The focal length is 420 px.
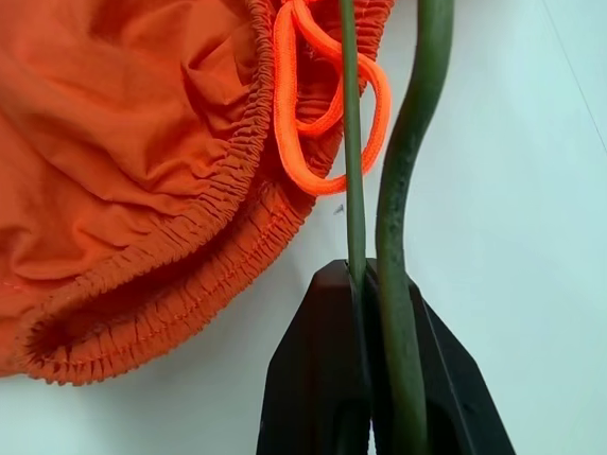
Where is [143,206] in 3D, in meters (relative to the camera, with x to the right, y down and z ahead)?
(-0.044, -0.006, 0.117)

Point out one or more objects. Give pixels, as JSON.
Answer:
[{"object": "wire hanger", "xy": [348, 137]}]

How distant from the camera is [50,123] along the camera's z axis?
0.116 m

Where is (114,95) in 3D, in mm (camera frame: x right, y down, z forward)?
(-55, -39, 123)

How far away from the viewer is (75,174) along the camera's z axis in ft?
0.386

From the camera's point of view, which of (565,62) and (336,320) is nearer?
(336,320)

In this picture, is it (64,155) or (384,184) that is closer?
(384,184)

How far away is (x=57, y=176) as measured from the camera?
119 millimetres

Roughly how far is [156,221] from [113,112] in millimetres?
34

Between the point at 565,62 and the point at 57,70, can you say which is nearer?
the point at 57,70

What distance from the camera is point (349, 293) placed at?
0.072 m

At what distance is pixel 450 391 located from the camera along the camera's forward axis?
60mm

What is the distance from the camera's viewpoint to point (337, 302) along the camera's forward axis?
71 millimetres

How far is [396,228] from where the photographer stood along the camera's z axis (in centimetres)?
6.3

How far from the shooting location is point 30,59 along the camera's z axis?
12.0cm

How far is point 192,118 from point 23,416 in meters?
0.098

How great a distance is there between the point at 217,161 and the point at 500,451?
96 mm
